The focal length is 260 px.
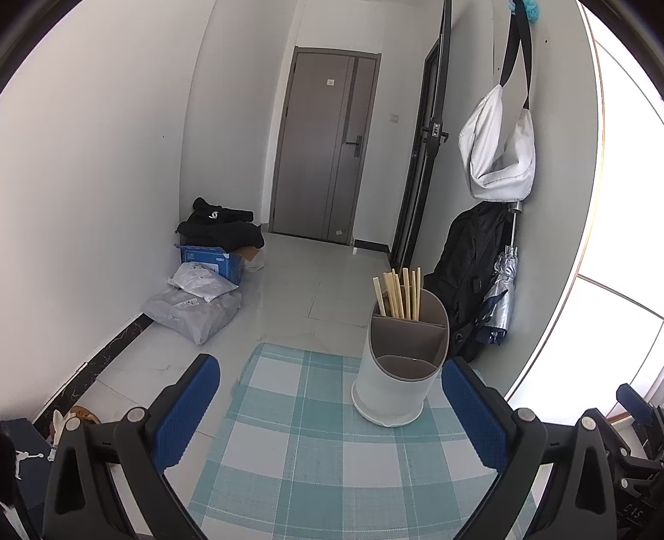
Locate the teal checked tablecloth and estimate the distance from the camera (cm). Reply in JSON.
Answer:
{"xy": [312, 456], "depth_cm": 26.6}

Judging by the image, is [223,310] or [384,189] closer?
[223,310]

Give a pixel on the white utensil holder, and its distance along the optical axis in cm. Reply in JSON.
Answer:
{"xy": [393, 378], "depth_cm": 28.9}

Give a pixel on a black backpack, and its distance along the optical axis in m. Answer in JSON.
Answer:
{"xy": [470, 258], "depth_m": 0.527}

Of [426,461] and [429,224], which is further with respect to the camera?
[429,224]

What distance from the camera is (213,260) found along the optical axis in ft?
4.125

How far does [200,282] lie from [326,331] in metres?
0.649

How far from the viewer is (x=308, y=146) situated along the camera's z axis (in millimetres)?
2342

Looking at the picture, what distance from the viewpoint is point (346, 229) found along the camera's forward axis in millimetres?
2608

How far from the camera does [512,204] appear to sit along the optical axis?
1.662 ft

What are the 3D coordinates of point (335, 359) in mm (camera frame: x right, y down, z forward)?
(7, 161, 458)

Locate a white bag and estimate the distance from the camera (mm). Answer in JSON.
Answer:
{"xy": [496, 151], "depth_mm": 517}

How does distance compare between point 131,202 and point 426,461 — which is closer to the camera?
point 426,461

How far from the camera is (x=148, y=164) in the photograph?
83.8cm

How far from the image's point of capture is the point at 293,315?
1320mm

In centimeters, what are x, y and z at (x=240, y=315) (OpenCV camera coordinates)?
(-45.1, 22.2, 122.7)

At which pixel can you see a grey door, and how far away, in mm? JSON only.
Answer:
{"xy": [324, 151], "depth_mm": 2346}

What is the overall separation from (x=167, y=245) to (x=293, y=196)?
5.285ft

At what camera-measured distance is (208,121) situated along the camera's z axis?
1221 millimetres

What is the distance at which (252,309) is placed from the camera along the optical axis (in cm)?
131.1

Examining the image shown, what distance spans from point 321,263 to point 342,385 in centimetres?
170.3

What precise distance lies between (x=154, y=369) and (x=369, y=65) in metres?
2.820
